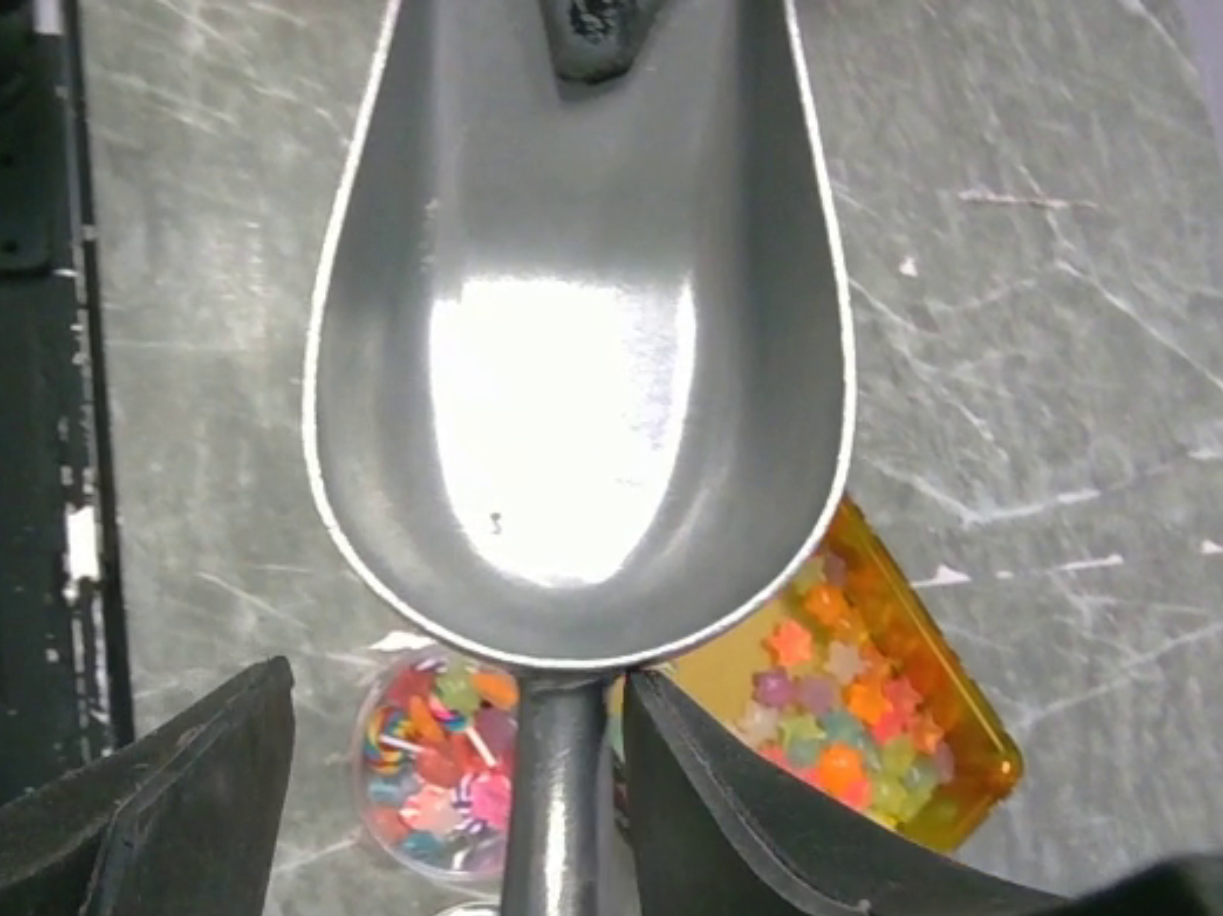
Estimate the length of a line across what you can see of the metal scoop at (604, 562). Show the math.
Real span ≈ 6.5 cm
Edge pixels: (352, 562), (800, 562)
Span in the image = 800 - 352 = 448 px
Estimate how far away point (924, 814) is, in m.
0.506
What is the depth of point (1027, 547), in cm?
56.7
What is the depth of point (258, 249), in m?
0.470
